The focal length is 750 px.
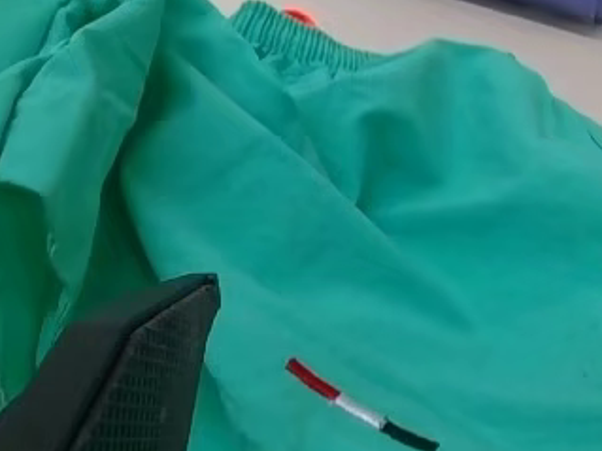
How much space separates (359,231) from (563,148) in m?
0.091

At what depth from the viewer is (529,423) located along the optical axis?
18.5cm

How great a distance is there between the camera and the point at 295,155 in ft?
0.773

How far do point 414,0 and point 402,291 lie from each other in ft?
1.162

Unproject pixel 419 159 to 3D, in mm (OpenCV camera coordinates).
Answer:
(45, -25, 282)

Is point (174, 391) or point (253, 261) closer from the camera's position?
point (174, 391)

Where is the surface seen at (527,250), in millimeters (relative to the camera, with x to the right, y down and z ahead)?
(77, 8, 247)

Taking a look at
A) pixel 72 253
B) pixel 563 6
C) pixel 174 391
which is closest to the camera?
pixel 174 391

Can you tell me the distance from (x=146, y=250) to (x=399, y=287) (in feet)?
0.249

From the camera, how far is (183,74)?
0.239 metres

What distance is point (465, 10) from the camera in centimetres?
52.4

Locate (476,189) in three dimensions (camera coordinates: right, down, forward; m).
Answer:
(0.064, -0.013, 0.268)

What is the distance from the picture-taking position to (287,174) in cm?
23.2

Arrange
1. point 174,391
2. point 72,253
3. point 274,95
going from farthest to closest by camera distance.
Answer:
point 274,95, point 72,253, point 174,391

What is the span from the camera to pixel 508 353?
0.212 m

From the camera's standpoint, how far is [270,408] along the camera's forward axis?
0.173 metres

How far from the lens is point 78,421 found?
6.8 centimetres

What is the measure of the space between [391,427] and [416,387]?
2.2 cm

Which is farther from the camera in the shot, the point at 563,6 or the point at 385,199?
the point at 563,6

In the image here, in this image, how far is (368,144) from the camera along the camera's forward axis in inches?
10.83

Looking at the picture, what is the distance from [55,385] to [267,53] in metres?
0.306

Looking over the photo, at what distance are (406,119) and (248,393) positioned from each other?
5.58 inches

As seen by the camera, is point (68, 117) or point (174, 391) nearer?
point (174, 391)
